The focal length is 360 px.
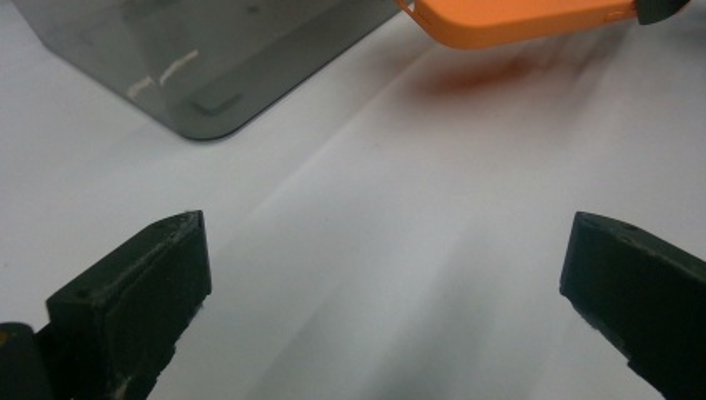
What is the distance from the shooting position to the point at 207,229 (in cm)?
15.6

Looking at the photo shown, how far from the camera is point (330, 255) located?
0.494 feet

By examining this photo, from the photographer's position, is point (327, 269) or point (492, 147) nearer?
point (327, 269)

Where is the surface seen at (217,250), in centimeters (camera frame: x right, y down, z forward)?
(-5.6, 2.1, 15.0)

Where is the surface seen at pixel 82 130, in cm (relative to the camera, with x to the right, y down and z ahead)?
(-14.1, -3.6, 18.7)

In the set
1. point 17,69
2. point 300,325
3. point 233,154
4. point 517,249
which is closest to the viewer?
point 300,325

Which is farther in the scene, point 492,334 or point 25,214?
point 25,214

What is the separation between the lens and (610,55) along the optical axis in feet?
0.809

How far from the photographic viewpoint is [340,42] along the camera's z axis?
240mm

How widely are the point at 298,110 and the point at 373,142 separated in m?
0.047

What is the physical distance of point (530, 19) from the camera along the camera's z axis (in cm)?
15.4

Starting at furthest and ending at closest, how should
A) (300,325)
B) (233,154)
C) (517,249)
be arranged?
1. (233,154)
2. (517,249)
3. (300,325)

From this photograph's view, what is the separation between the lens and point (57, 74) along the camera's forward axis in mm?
212

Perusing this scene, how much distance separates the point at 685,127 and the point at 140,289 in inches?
10.85

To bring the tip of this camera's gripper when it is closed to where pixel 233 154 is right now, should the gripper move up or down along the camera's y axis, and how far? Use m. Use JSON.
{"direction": "up", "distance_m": 0.030}

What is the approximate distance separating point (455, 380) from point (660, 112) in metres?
0.207

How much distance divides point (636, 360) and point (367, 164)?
134 millimetres

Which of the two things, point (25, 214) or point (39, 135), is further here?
point (39, 135)

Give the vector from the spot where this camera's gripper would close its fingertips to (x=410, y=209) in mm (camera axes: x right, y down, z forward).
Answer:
(17, -3, 52)

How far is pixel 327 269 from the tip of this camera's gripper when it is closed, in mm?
44

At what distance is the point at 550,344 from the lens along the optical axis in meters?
0.133

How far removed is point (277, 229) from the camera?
0.515ft

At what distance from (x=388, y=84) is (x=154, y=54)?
0.126 m

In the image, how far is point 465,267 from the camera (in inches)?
5.89

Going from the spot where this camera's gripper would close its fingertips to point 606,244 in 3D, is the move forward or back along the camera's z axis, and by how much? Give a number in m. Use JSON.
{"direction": "back", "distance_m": 0.048}

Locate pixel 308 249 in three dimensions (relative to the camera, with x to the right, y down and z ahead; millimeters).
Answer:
(-19, 20, 152)

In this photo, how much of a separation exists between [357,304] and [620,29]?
0.952 feet
